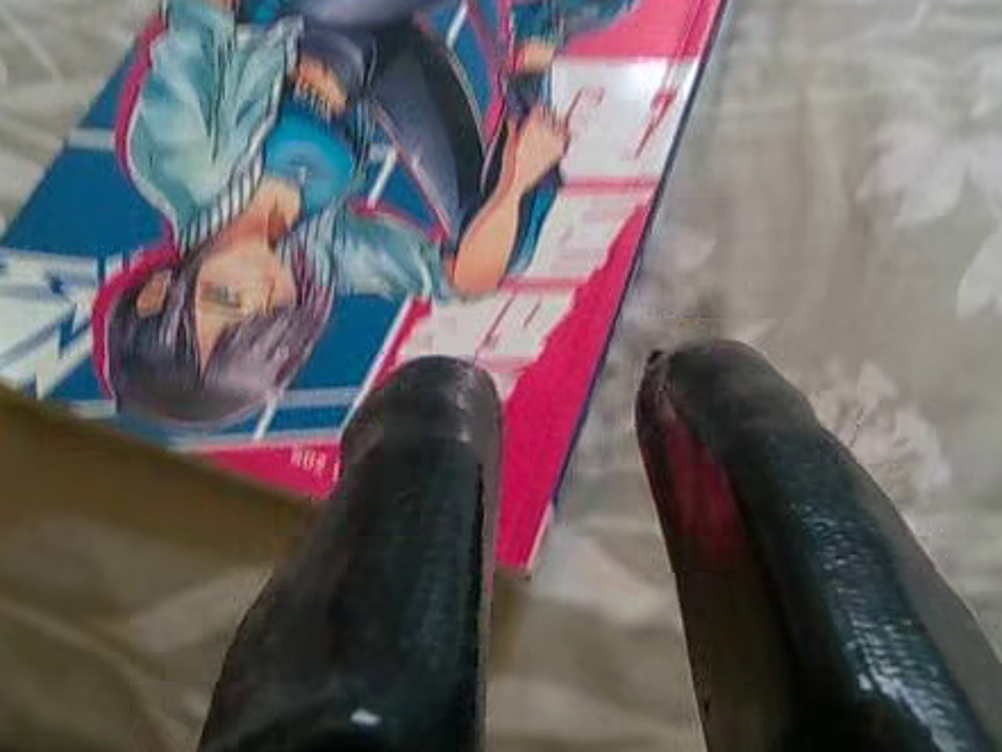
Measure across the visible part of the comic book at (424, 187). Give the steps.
Actual size: about 14.8 cm
Edge pixels: (111, 79), (635, 261)
Apparent size = sqrt((635 - 111)^2 + (261 - 79)^2) = 555 px
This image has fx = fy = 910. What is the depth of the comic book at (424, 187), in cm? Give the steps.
Distance from the camera = focal length * actual size / apparent size = 910 * 14.8 / 555 = 24.3 cm
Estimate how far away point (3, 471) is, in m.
0.23
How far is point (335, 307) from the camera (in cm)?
22.9
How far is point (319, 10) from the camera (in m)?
0.26
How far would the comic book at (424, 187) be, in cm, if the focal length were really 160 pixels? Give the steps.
Distance from the camera = focal length * actual size / apparent size = 160 * 14.8 / 555 = 4.3 cm
